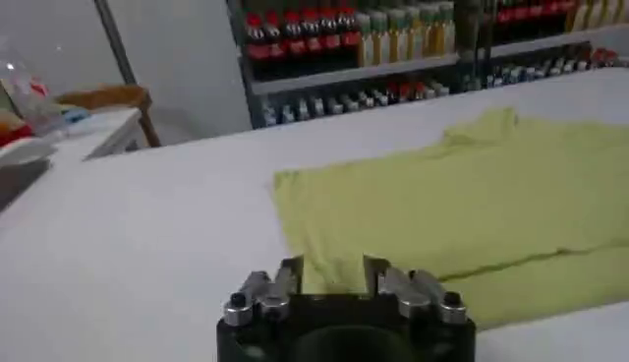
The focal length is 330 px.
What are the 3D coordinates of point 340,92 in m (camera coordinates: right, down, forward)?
(0.124, -0.454, 1.603)

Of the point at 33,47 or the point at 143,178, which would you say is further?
the point at 33,47

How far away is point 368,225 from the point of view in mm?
354

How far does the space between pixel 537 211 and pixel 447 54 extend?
1.254 metres

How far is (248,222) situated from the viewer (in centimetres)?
38.7

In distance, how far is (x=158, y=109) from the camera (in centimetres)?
184.5

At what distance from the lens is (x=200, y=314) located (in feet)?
0.913

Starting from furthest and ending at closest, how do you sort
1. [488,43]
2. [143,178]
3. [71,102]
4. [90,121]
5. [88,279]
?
[71,102] > [488,43] > [90,121] > [143,178] > [88,279]

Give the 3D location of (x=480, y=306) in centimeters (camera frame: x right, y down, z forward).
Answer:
(12.8, 9.5, 25.1)

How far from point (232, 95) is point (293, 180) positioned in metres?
1.567

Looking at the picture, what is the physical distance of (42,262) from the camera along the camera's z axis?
368 mm

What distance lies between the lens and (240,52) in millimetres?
1151

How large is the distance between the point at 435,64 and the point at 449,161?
111.3 centimetres

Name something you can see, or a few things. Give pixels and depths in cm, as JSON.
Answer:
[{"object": "shirt", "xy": [472, 197], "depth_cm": 37.6}]

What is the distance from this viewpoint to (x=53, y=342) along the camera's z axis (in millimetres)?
270

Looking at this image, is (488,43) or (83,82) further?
(83,82)

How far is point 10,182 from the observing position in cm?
55.3

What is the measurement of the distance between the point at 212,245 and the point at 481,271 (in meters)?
0.270
